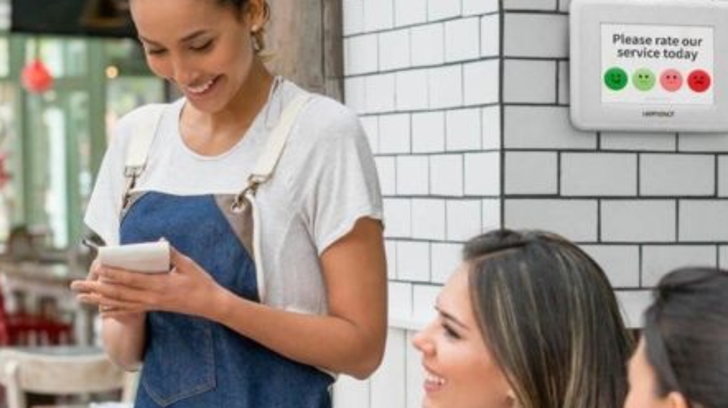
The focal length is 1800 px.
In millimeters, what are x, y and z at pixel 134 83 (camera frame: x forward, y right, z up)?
(22483, -2873, 1513)

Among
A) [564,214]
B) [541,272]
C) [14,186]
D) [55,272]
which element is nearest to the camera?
[541,272]

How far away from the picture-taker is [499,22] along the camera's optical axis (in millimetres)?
3649

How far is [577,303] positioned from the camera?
2.18 m

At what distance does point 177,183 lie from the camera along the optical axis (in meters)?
2.58

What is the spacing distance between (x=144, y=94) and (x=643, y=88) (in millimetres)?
19022

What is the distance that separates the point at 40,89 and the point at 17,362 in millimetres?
11807

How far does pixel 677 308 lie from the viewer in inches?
70.8

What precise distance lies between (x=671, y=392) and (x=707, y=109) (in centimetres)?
209

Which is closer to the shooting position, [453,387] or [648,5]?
[453,387]

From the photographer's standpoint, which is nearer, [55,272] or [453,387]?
[453,387]

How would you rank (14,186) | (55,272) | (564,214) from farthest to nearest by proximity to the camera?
(14,186) > (55,272) > (564,214)

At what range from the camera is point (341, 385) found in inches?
169

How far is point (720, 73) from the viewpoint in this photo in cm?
381

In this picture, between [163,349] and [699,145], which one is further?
[699,145]

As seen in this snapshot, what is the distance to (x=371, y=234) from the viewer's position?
2.57 metres

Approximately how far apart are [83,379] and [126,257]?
11.1 feet

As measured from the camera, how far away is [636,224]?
377 centimetres

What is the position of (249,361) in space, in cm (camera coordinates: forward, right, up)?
(251, -16, -22)

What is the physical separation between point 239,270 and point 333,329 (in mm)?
159

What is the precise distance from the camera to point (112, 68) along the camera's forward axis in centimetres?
1908

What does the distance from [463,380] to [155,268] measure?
0.45 meters

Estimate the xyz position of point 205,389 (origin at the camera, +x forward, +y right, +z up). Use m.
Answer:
(2.50, -0.22, -0.26)
